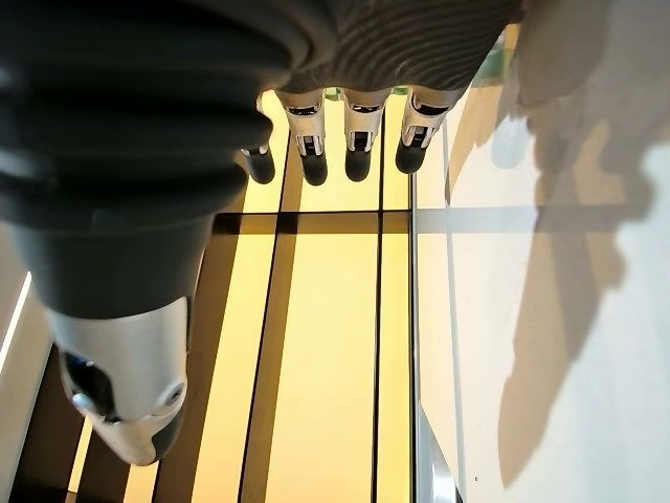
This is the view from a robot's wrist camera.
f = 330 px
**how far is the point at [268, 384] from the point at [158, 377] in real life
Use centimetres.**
About 63.7 centimetres.

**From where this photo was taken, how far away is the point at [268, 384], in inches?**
26.3 inches, roughly.

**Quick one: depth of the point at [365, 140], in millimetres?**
151 millimetres, roughly.

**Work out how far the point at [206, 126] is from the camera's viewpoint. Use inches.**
Close to 2.1 inches.

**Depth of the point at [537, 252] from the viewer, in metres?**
That's 0.095 metres.

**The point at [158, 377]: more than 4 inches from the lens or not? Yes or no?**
no

